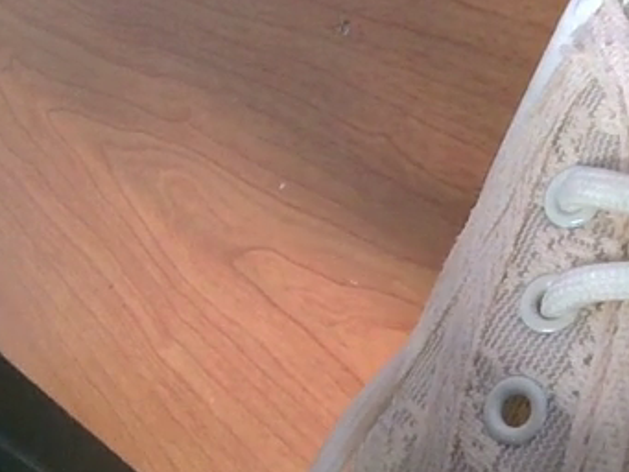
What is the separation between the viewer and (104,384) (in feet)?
0.916

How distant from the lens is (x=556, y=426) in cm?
8.5

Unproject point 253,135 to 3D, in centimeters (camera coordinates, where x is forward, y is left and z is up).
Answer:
(24.0, 1.9, 3.2)

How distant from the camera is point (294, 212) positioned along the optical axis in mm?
218

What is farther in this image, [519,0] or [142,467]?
[142,467]

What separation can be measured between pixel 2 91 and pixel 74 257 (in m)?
0.148

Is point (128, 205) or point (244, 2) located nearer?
point (244, 2)

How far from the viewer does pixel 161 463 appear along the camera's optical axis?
24.3cm

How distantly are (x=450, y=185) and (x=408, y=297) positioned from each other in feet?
0.098

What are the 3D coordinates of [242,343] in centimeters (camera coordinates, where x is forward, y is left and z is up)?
(22.4, 2.2, -3.4)

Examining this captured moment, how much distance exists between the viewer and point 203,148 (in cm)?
26.0

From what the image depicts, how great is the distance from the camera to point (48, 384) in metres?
0.311

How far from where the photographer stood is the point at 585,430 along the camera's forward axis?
8.2 centimetres

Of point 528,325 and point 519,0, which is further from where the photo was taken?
point 519,0

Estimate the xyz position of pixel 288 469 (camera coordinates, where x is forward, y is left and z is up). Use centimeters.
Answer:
(19.8, 0.7, -6.5)

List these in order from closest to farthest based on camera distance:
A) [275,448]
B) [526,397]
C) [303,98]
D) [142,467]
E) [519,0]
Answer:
[526,397] → [519,0] → [275,448] → [303,98] → [142,467]

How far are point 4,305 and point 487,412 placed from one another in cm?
31.7

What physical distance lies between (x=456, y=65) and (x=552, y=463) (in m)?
0.123

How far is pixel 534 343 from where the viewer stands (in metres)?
0.092

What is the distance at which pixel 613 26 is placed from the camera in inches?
3.95

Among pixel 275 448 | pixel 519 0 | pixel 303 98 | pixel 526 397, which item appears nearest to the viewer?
pixel 526 397

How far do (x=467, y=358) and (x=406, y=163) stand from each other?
0.098 metres

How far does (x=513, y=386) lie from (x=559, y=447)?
1.0 centimetres
